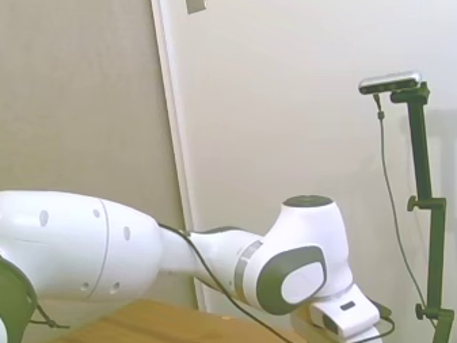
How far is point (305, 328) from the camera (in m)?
0.839
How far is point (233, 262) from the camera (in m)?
0.695
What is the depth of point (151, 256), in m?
0.537
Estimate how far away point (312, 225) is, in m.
0.685
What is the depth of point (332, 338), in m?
0.766
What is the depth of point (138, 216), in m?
0.543
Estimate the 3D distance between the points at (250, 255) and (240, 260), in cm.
1.6
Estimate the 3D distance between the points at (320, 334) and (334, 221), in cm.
19.1
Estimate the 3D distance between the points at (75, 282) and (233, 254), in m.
0.255
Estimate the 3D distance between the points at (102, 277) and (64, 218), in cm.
6.8
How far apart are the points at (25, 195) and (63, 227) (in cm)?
4.5
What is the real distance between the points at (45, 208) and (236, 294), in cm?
30.2
